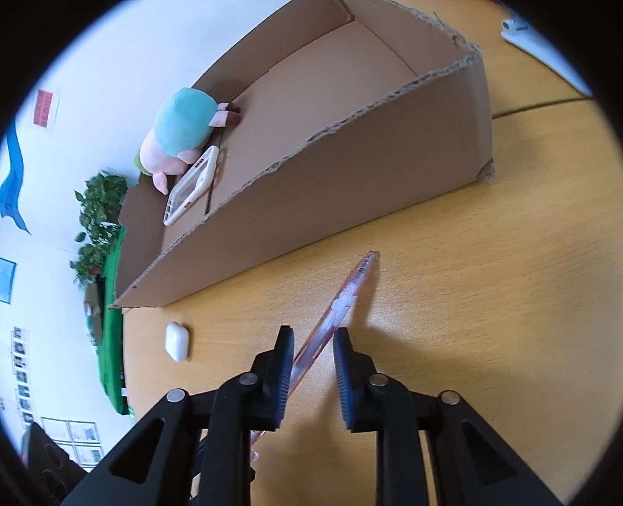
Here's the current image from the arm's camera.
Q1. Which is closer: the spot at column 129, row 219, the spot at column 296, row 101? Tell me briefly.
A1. The closer one is the spot at column 296, row 101.

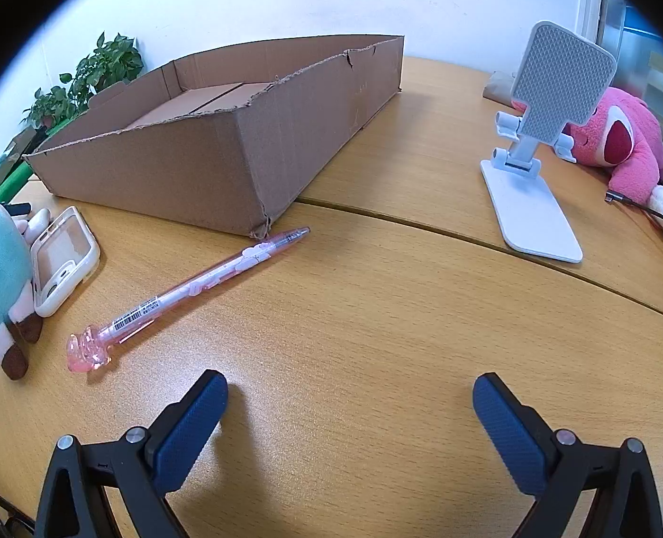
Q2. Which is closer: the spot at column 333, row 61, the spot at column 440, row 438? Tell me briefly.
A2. The closer one is the spot at column 440, row 438.

